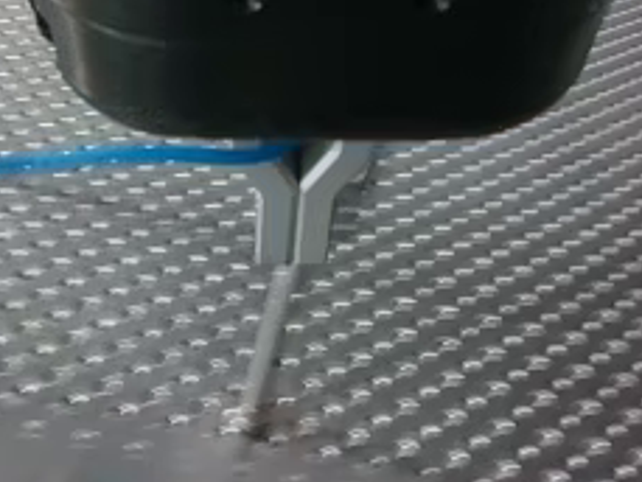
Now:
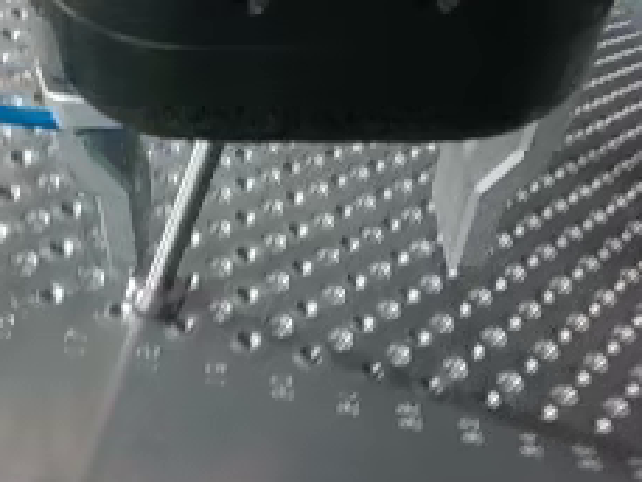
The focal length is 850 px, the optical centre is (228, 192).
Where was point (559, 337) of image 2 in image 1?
[606, 432]
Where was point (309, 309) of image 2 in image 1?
[379, 420]
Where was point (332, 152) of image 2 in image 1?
[413, 261]
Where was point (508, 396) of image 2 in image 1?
out of view
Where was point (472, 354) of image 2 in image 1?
[518, 454]
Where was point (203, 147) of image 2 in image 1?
[270, 323]
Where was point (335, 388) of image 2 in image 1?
out of view
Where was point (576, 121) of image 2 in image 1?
out of view
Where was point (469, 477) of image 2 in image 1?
out of view
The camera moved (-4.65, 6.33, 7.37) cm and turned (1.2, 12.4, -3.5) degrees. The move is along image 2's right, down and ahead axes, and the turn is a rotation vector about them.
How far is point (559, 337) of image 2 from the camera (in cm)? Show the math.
Same point in image 1: (606, 432)
Lens distortion: small
With the camera's turn undone = (606, 432) rotated by (-1.2, -12.4, 3.5) degrees = (389, 451)
Shift in x = 389 - 559 = -170 px
Pixels from centre = 389 - 228 = 161 px
Depth = (focal length * move right - pixels from centre * move ahead) / shift = (850 * (-4.65) - 161 * 7.37) / (-170) = (-3952.5 - 1186.57) / (-170) = -5139.07 / (-170) = 30.2 cm
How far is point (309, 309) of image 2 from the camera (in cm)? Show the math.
Same point in image 1: (379, 420)
Lens distortion: small
With the camera's turn undone = (379, 420) rotated by (-1.2, -12.4, 3.5) degrees = (179, 439)
Shift in x = 179 - 309 = -130 px
Pixels from centre = 179 - 228 = -49 px
Depth = (focal length * move right - pixels from centre * move ahead) / shift = (850 * (-4.65) - (-49) * 7.37) / (-130) = (-3952.5 - (-361.13)) / (-130) = -3591.37 / (-130) = 27.6 cm
